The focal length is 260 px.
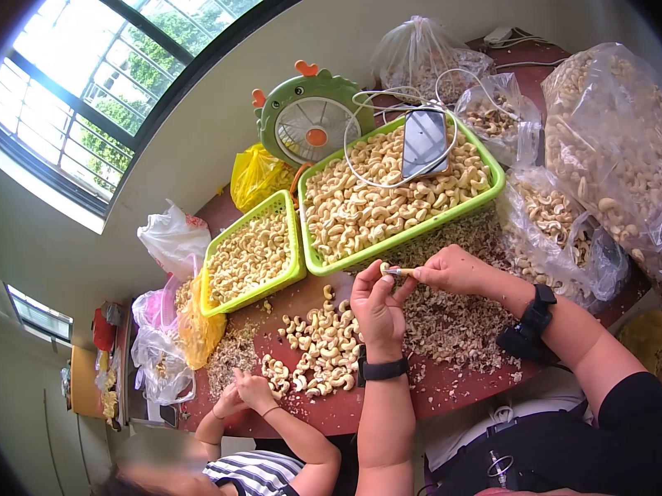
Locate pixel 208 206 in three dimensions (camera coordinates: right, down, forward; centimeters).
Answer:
(-53.2, -18.4, 100.9)

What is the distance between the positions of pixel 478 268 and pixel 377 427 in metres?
0.25

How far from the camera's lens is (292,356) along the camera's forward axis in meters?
0.47

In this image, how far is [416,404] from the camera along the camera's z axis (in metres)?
0.32

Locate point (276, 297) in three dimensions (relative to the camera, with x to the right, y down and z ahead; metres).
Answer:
(-0.125, 0.113, 0.566)

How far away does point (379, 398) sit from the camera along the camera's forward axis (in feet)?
0.95

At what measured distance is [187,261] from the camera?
780mm

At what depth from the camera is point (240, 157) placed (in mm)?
689

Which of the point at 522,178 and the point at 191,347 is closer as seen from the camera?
the point at 522,178

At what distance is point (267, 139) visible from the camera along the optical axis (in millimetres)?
522

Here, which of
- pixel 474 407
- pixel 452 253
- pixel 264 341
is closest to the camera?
pixel 452 253

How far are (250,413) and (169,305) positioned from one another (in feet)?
1.75

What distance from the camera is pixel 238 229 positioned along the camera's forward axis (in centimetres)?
65.1

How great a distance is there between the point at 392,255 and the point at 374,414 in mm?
265

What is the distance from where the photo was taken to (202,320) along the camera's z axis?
1.921 ft

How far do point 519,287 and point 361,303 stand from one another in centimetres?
21.1

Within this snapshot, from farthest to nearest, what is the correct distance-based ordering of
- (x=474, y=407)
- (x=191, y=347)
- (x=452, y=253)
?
(x=191, y=347), (x=474, y=407), (x=452, y=253)

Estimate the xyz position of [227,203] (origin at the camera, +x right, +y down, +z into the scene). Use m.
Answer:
(-0.421, -0.185, 0.970)

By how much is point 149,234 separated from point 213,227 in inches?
10.64

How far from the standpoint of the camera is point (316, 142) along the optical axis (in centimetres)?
51.1

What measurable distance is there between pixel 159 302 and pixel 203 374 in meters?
0.37

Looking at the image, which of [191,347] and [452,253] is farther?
[191,347]
